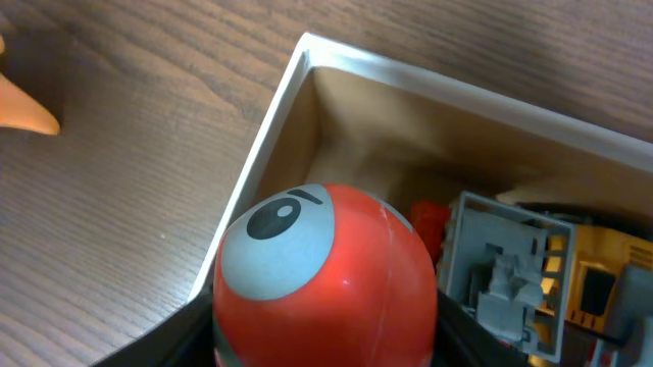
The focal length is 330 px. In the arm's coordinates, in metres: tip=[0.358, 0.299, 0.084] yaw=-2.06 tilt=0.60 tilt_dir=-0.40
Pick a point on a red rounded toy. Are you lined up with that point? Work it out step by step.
Red rounded toy: pixel (324, 291)
Where the gripper would land if lowered straight down: (322, 303)
Error right in the picture: about 0.002 m
Error up in the picture: about 0.008 m
Picture right, in the arm's axes = (cos(yaw), sin(yaw)) = (cos(-2.06), sin(-2.06)) = (-0.470, -0.883)
Picture up, in the arm's axes = (-sin(yaw), cos(yaw)) = (0.883, -0.470)
Move = error right * picture right + error up * picture up = 0.002 * (-0.470, -0.883) + 0.008 * (0.883, -0.470) = (0.006, -0.006) m
Goal = tip + move = (0.358, 0.299) + (0.006, -0.006) = (0.364, 0.293) m
Distance to move = sqrt(0.006^2 + (-0.006)^2) = 0.008 m
Lined up (within 0.02 m)? 0.008 < 0.02, so yes
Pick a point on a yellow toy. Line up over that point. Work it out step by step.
Yellow toy: pixel (23, 113)
Where the gripper would land if lowered straight down: (322, 303)
Error right in the picture: about -0.168 m
Error up in the picture: about 0.083 m
Picture right, in the arm's axes = (cos(yaw), sin(yaw)) = (cos(-2.06), sin(-2.06)) = (-0.470, -0.883)
Picture up, in the arm's axes = (-sin(yaw), cos(yaw)) = (0.883, -0.470)
Move = error right * picture right + error up * picture up = -0.168 * (-0.470, -0.883) + 0.083 * (0.883, -0.470) = (0.152, 0.109) m
Goal = tip + move = (0.358, 0.299) + (0.152, 0.109) = (0.510, 0.408) m
Distance to move = sqrt(0.152^2 + 0.109^2) = 0.187 m
Already lined up (within 0.02 m)? 0.187 >= 0.02, so no
